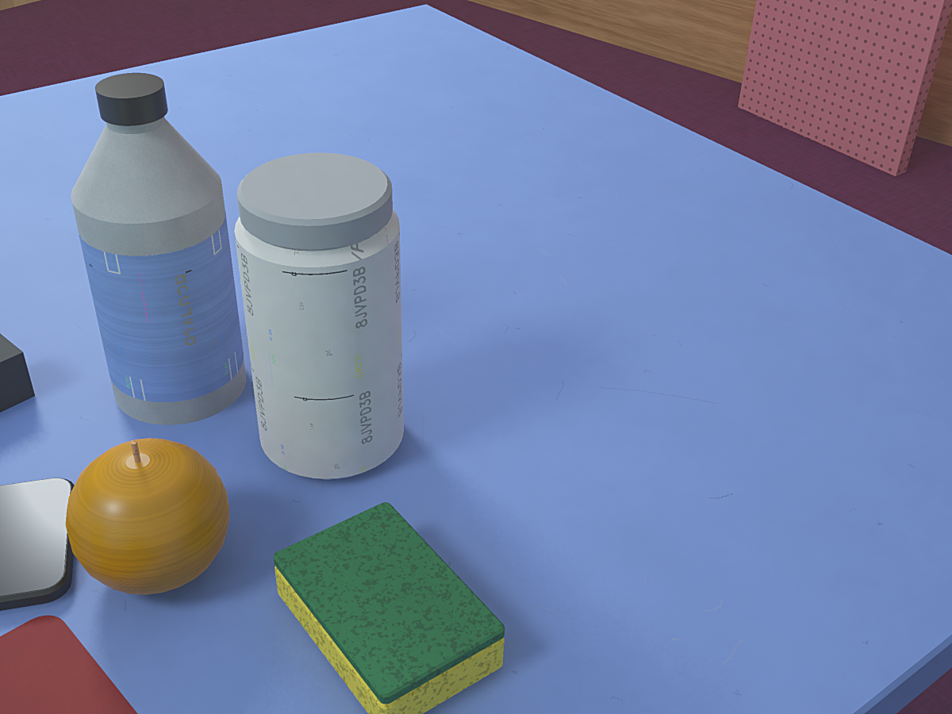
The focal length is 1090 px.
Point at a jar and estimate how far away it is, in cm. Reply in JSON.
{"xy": [323, 312], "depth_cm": 46.5}
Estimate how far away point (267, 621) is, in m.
0.46
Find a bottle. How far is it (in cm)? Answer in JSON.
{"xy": [158, 261], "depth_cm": 50.4}
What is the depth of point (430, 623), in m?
0.43
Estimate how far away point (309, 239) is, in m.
0.45
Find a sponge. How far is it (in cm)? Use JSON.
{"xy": [389, 612], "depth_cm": 43.1}
